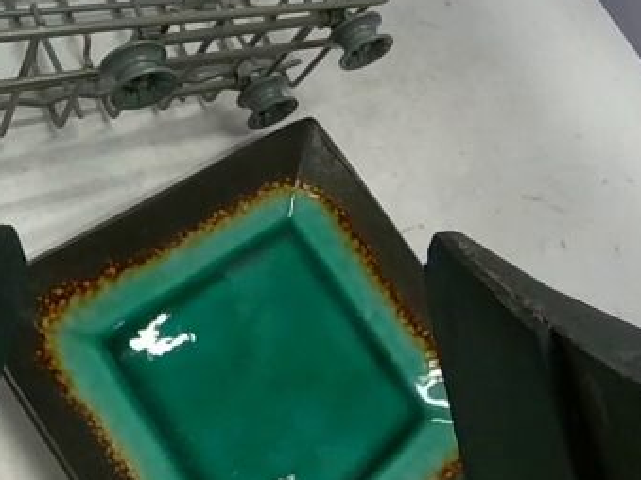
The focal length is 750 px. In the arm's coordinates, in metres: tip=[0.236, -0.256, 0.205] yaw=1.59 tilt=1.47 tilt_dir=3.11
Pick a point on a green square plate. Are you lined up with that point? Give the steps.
Green square plate: pixel (225, 373)
Going straight down, the gripper lands at: (21, 439)
Gap right in the image: about 0.083 m
Gap up in the image: about 0.035 m
Image right, in the arm's axes = (cos(yaw), sin(yaw)) = (cos(1.59), sin(1.59)) = (-0.019, 1.000)
Image up, in the arm's axes = (-sin(yaw), cos(yaw)) = (-1.000, -0.019)
Move = gap right * image right + gap up * image up = 0.083 * (-0.019, 1.000) + 0.035 * (-1.000, -0.019) = (-0.037, 0.082) m
Goal = tip + move = (0.236, -0.256) + (-0.037, 0.082) = (0.199, -0.174) m
Length of the move = sqrt((-0.037)^2 + 0.082^2) = 0.090 m
Lined up (within 0.02 m)? 0.090 >= 0.02, so no
